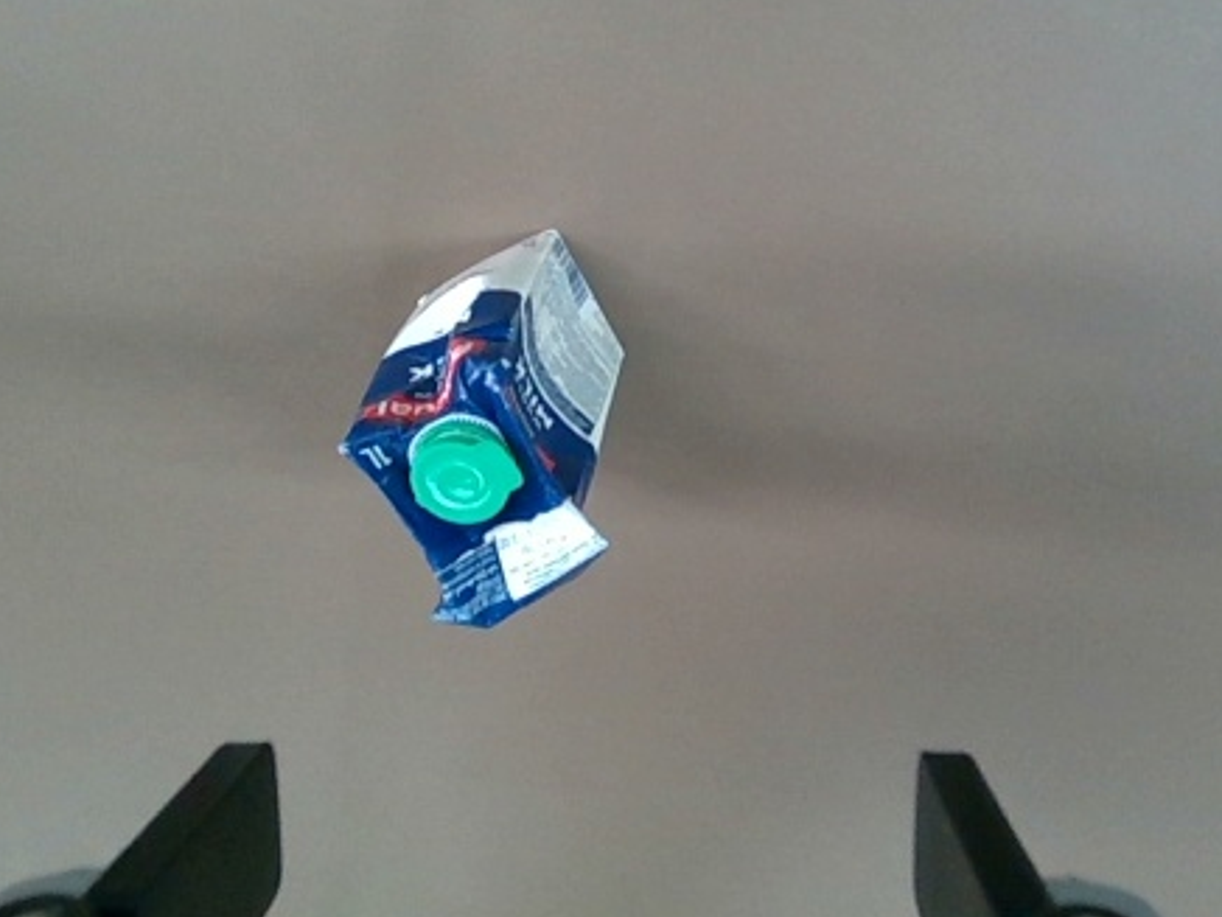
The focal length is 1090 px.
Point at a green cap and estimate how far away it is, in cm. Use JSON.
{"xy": [463, 469], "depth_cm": 34.1}
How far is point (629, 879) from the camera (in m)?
0.630
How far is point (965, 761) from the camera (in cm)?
14.4
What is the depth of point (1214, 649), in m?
0.591
